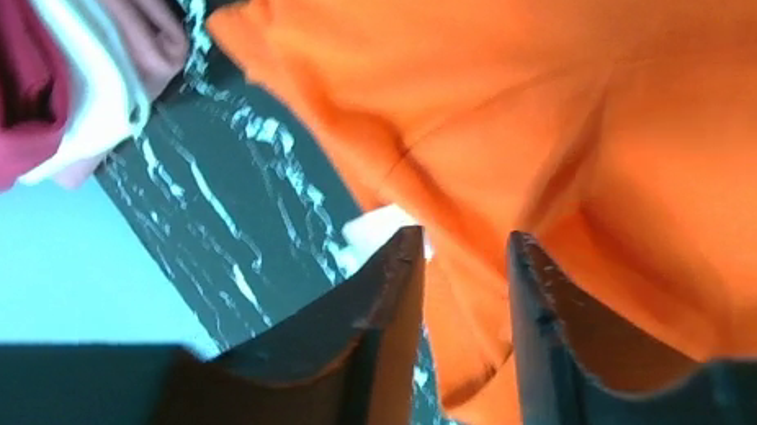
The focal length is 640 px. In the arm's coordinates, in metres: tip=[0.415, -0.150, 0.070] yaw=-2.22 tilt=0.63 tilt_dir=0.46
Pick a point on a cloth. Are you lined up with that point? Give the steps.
Cloth: pixel (664, 30)
Spot straight below the gripper: (554, 152)
Gap right in the picture ≈ 0.024 m
Gap up in the picture ≈ 0.042 m
Picture right, in the arm's axes = (cos(yaw), sin(yaw)) = (cos(-2.22), sin(-2.22)) = (-0.605, -0.797)
Picture up, in the arm's axes = (-sin(yaw), cos(yaw)) = (0.797, -0.605)
Move = gap right × picture right + gap up × picture up = 0.024 × (-0.605, -0.797) + 0.042 × (0.797, -0.605) = (0.019, -0.045) m
Goal = tip + move = (0.415, -0.150) + (0.019, -0.045) = (0.434, -0.195) m
Distance to move = √(0.019² + (-0.045)²) = 0.049 m
Lined up (within 0.02 m)? 0.049 ≥ 0.02, so no
